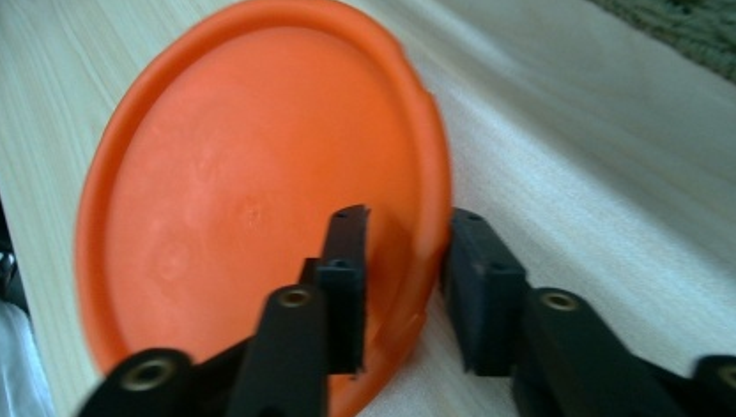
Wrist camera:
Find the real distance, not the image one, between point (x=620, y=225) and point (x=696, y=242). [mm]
17mm
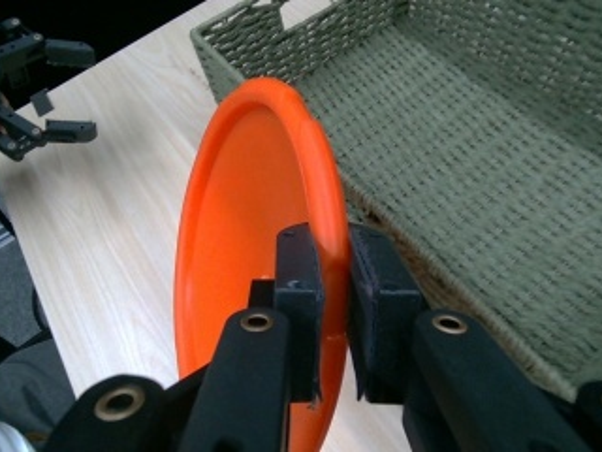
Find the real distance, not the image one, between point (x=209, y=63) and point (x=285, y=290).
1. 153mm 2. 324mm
2.
